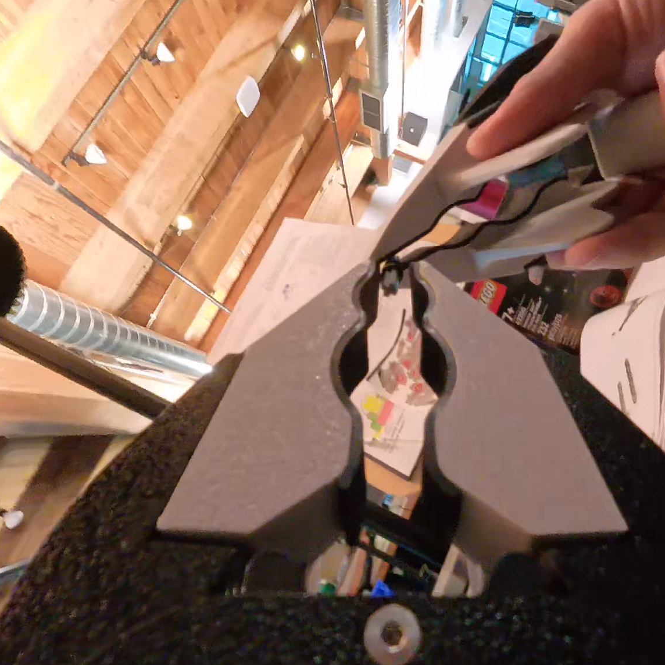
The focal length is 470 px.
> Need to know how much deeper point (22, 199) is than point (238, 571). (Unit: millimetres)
approx. 3019 mm
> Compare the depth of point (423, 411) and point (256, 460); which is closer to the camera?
point (256, 460)
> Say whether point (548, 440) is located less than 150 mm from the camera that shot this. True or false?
true
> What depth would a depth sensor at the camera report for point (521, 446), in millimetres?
approx. 74 mm
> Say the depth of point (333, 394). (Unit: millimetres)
approx. 88 mm
